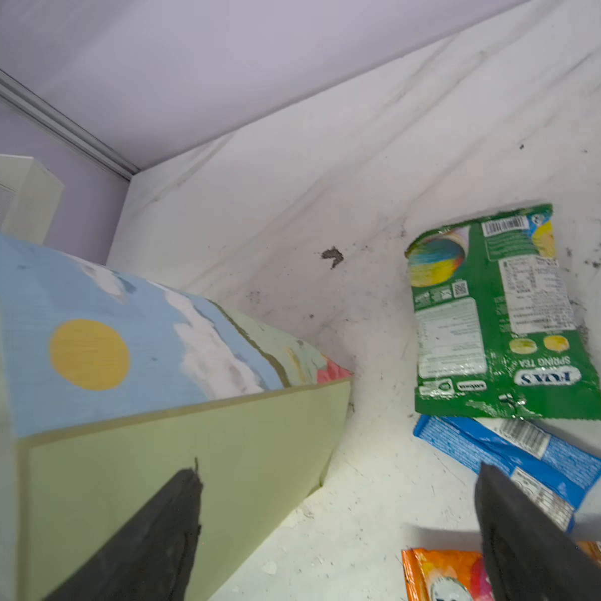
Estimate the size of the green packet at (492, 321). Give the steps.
Actual span ≈ 16.2 cm
Endpoints: (472, 219), (512, 416)
Apparent span = √((512 - 472)² + (416 - 219)²) = 201 px
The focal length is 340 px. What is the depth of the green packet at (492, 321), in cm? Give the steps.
Distance from the camera = focal length · actual span / apparent span = 340 · 16.2 / 201 = 27.4 cm
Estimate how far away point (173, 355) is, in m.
0.169
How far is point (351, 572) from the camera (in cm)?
29.2
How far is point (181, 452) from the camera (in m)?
0.144
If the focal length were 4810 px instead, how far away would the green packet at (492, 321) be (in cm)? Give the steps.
Distance from the camera = focal length · actual span / apparent span = 4810 · 16.2 / 201 = 387.7 cm
